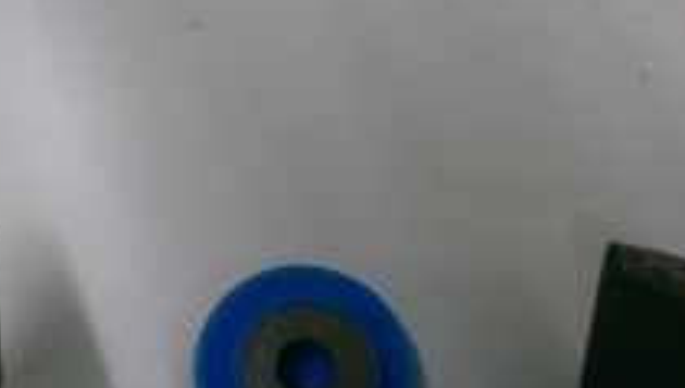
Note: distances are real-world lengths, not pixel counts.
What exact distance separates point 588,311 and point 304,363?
44 mm

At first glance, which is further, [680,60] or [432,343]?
[680,60]

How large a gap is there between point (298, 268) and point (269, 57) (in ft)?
0.135

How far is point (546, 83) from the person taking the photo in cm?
12.8

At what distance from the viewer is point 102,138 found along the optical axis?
4.36 inches

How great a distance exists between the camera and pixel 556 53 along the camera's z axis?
13.1cm

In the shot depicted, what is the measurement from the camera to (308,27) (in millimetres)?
125

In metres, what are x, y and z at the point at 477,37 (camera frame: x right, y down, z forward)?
(0.023, -0.027, 0.130)

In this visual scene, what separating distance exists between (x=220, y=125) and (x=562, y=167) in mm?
55

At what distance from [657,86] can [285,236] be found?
6.9 cm

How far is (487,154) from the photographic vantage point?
0.395 ft

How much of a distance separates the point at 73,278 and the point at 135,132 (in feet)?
0.086

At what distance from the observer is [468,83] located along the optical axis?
4.94 inches

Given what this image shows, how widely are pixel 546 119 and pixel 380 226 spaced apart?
3.5 cm

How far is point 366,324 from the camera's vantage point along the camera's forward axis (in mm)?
98

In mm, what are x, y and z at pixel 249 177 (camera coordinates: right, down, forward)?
(-15, -3, 112)

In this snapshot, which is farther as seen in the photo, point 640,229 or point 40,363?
point 640,229

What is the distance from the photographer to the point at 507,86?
0.126m

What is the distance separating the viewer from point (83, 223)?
0.105 meters

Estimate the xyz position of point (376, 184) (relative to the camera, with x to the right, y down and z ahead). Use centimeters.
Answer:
(0.5, -0.1, 11.5)
